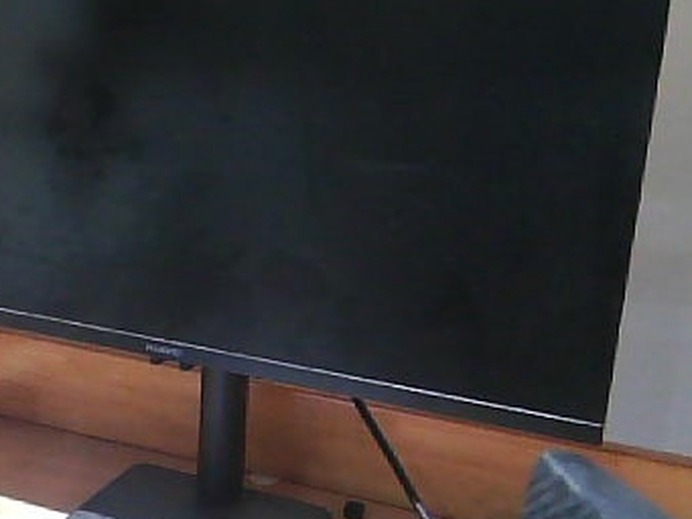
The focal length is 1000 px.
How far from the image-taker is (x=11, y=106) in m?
0.663

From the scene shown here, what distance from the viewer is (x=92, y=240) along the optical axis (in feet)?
2.183

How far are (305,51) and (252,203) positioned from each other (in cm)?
10.0

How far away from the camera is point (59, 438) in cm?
86.3

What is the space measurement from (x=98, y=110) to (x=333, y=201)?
7.03 inches

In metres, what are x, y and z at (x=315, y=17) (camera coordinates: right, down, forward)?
(-0.018, -0.143, 0.590)

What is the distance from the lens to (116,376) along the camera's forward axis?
85.4 cm

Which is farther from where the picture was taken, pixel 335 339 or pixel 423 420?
pixel 423 420

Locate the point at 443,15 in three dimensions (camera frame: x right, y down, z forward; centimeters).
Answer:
(5.4, -13.7, 56.8)

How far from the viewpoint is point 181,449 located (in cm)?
84.8

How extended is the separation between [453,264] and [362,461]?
10.60 inches

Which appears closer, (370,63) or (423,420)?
(370,63)

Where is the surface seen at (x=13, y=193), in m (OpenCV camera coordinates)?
(-0.232, -0.046, 0.675)

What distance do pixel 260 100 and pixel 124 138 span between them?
10.4 centimetres

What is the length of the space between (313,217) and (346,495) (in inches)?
11.68

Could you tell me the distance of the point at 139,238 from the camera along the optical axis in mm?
663

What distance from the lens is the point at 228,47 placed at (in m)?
0.612

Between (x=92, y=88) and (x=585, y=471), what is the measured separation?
1.949ft

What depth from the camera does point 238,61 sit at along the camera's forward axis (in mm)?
613

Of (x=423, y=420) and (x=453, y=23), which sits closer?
(x=453, y=23)

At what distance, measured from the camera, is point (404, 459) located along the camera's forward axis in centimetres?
79.7
